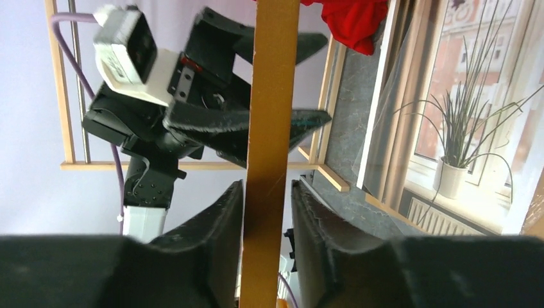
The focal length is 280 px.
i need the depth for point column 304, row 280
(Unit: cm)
10.7 cm.
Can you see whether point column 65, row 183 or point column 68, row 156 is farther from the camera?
Point column 65, row 183.
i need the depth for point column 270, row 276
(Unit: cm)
11.8 cm.
